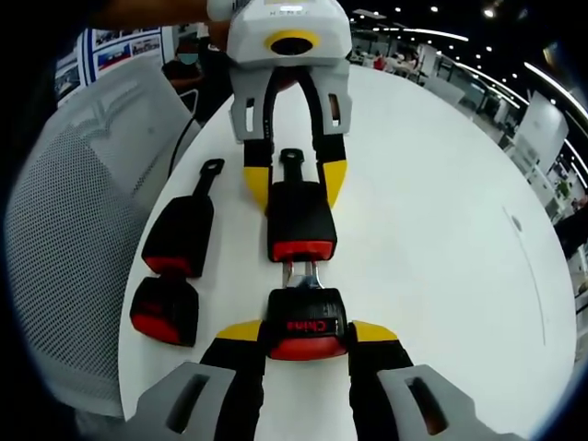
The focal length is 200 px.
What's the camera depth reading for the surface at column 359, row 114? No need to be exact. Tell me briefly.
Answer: I'd estimate 36 cm.
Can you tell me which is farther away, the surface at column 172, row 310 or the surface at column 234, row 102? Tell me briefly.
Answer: Farther: the surface at column 234, row 102
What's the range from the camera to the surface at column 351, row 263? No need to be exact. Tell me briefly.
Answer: I'd say 16 cm.
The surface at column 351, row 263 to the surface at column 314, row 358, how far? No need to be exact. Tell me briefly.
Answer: That's roughly 9 cm.
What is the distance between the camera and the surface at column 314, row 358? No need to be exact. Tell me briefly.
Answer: It's roughly 10 cm from the lens.
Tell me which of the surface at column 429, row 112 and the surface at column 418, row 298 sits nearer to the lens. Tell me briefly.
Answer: The nearer one is the surface at column 418, row 298.
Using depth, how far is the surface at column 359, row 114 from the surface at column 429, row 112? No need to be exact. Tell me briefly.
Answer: About 40 cm apart.
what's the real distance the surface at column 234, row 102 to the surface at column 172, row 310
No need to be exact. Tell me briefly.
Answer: Straight line: 16 cm.
